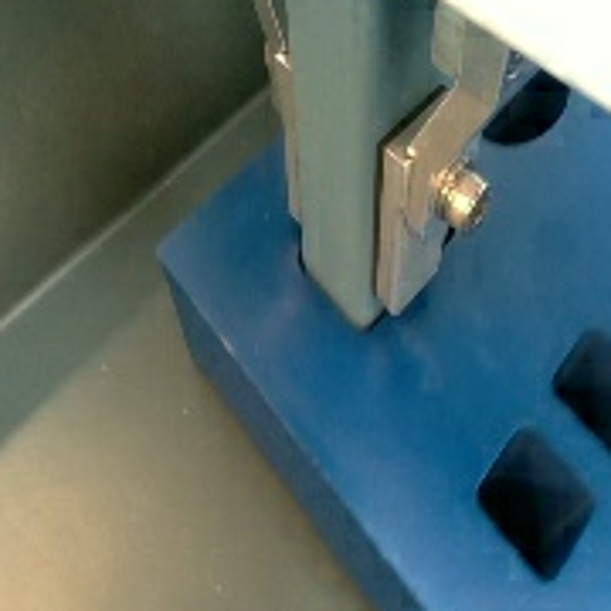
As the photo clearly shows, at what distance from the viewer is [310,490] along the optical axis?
149 mm

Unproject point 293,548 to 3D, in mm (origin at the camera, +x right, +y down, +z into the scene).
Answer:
(-4, 58, 168)

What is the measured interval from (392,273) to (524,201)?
0.06 m

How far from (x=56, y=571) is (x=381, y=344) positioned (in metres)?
0.12

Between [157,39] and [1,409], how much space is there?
0.388 feet

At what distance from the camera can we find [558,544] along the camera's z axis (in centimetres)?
12.5

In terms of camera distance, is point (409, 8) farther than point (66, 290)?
No

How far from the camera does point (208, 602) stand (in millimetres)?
162

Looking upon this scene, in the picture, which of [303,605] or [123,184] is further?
[123,184]

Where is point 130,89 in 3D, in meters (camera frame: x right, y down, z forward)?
(-0.067, -0.063, 0.211)

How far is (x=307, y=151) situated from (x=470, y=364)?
0.06m

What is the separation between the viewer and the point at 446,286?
0.490 ft

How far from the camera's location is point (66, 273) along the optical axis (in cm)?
21.2

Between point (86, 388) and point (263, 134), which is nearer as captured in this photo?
point (86, 388)

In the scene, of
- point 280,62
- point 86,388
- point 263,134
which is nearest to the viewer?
point 280,62

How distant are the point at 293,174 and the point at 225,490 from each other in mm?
83

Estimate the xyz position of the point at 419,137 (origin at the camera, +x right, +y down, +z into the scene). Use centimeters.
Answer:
(2.3, -2.6, 10.8)

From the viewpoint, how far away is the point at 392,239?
0.12m

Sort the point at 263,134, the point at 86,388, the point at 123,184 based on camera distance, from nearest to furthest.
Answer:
the point at 86,388 < the point at 123,184 < the point at 263,134

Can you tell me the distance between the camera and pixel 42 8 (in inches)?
7.19

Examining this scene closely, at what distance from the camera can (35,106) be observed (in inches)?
7.50

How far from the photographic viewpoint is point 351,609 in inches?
6.27

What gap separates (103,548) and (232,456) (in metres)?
0.04
